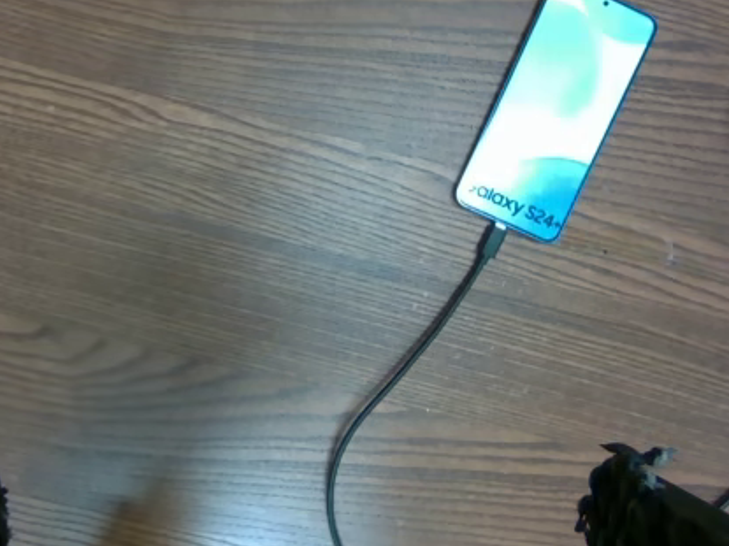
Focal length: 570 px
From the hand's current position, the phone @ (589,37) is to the right.
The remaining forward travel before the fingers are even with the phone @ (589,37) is 326 mm.
